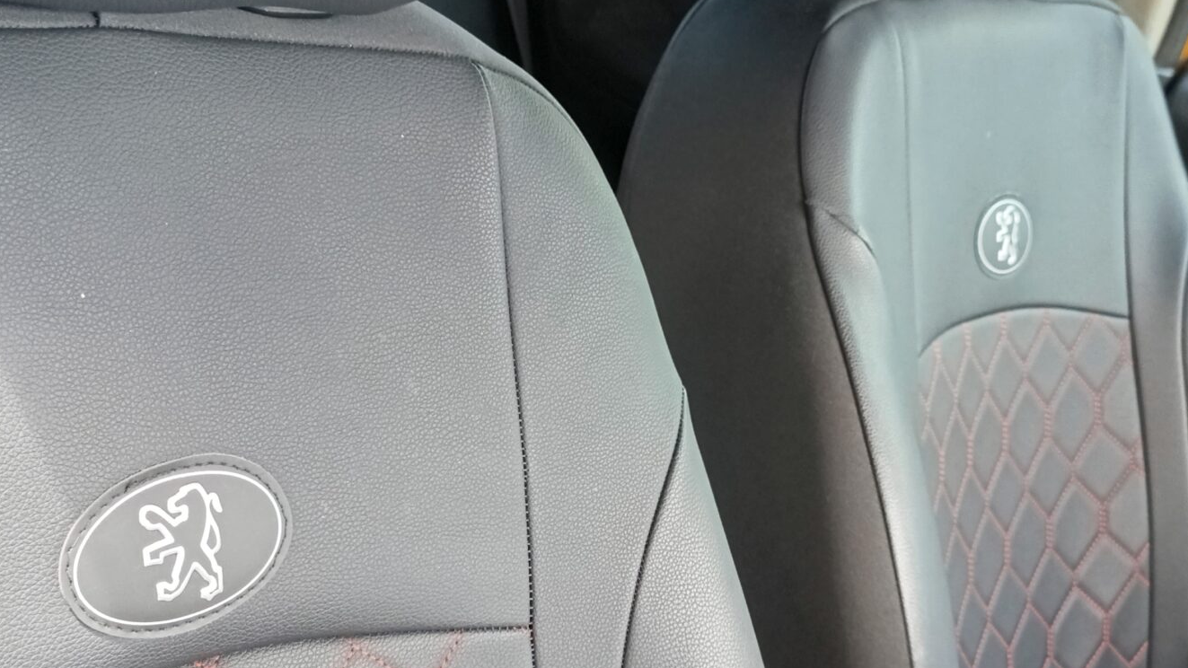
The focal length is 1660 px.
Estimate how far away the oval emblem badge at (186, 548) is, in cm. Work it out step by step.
Opposite edges: (66, 543), (283, 543)
Physical span ≈ 7.1 cm
Apparent span = 283 - 66 = 217 px
Depth = focal length · physical span / apparent span = 1660 · 7.1 / 217 = 54.3 cm
